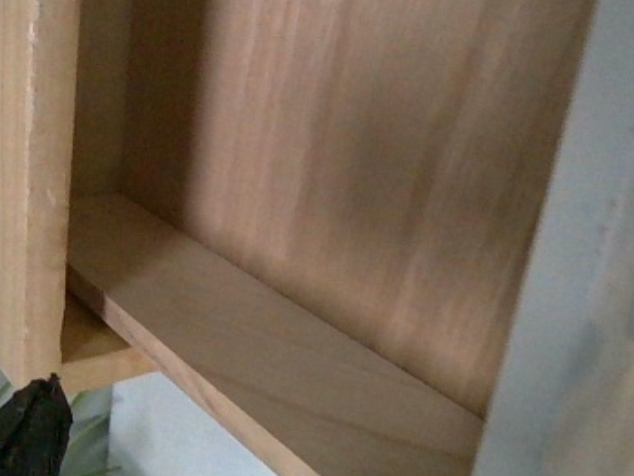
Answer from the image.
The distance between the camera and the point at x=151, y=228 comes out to 10.7 in.
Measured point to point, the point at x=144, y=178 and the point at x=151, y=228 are 1.1 in apart.
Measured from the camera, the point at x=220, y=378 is 7.2 in away.
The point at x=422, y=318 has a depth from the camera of 7.6 in.
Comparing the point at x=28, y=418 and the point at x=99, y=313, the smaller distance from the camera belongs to the point at x=28, y=418.
